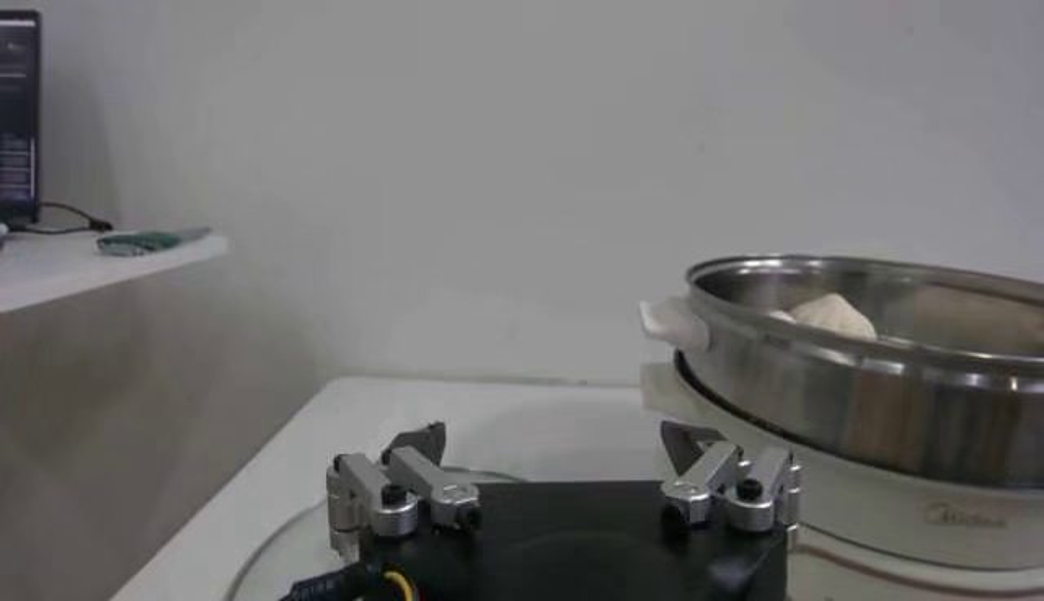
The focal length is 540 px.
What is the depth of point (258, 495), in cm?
50.3
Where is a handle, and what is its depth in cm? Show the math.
Pixel: (672, 324)
Edges: (643, 324), (705, 324)
Size in the image = 705 - 643 = 62 px
Physical size ~ 4.4 cm
Depth = focal length * physical size / size in the image = 540 * 4.4 / 62 = 38.3 cm
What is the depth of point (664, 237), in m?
0.703
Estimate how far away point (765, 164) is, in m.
0.671
